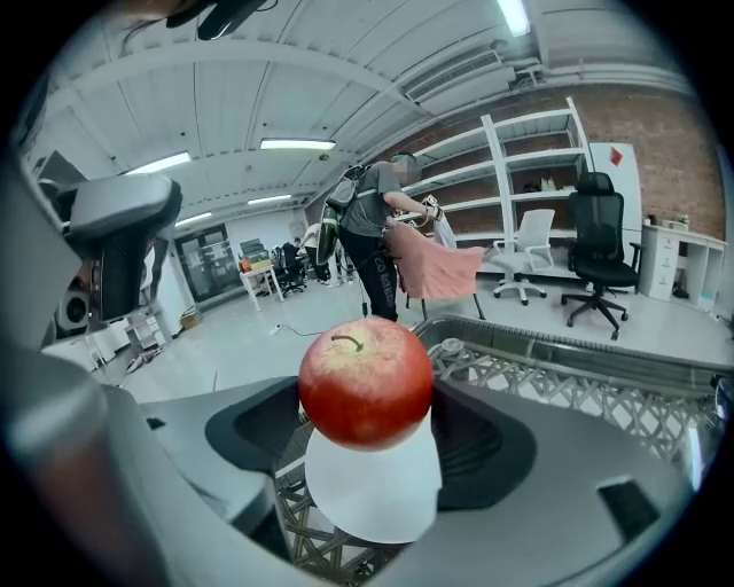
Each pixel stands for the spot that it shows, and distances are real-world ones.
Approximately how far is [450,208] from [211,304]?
6.374m

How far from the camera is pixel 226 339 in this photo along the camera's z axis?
191.2cm

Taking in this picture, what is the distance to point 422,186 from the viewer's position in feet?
6.994

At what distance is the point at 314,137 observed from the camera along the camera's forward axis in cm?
227.5

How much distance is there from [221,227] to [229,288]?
191.8cm

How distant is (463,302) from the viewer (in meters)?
1.535

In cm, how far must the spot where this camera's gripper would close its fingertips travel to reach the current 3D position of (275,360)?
159.2

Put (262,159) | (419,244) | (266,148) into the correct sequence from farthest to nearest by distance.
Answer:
(262,159) > (266,148) > (419,244)

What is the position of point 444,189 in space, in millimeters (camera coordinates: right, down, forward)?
(1162, -1567, 2313)

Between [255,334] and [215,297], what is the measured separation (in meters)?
4.028

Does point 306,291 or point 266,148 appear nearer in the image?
point 266,148

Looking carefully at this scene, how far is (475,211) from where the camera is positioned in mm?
2106

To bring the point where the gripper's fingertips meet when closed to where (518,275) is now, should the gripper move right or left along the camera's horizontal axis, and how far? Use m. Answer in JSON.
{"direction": "right", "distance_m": 1.549}

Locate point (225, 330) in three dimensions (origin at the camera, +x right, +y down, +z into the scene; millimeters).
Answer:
(-2279, 628, 2246)

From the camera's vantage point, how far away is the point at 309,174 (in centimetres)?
372.1

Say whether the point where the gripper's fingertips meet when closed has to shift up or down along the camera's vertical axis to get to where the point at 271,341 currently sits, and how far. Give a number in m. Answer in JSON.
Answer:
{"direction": "down", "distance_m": 0.488}

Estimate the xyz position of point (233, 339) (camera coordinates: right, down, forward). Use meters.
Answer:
(-1.780, 0.640, 1.885)

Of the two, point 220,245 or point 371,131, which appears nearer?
point 371,131

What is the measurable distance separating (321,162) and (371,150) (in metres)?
1.150

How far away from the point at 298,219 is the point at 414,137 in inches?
169.98

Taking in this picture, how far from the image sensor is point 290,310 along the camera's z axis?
2.499m

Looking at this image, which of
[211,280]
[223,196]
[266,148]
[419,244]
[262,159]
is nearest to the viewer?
[419,244]

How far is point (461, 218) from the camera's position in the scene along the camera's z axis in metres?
2.293

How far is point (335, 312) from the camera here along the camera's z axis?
207.3 cm

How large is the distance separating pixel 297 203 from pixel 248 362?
5.336 metres

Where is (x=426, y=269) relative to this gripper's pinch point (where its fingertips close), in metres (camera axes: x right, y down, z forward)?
(0.386, -0.195, 1.003)

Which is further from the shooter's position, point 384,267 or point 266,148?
point 266,148
